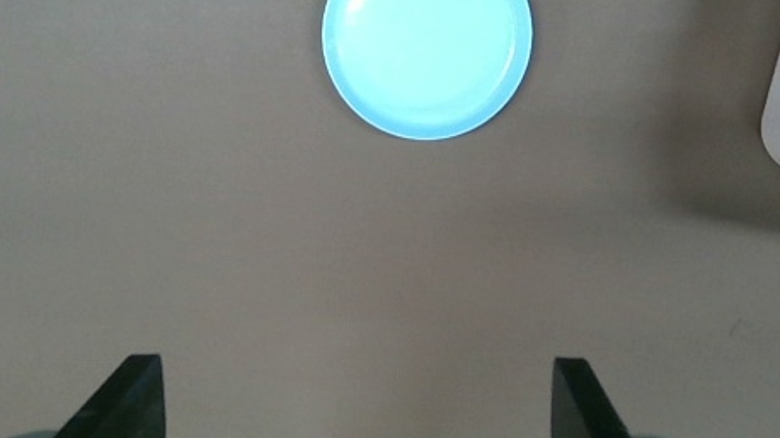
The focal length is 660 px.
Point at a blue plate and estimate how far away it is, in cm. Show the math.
Location: (430, 26)
Opposite edges: (322, 34), (530, 34)
Span in pixels = 530 - 322 = 208 px
Actual span ~ 18.5 cm
Depth = focal length * actual span / span in pixels = 660 * 18.5 / 208 = 58.7 cm
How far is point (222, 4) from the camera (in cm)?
60.2
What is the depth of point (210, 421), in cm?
67.0
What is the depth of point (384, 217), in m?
0.631
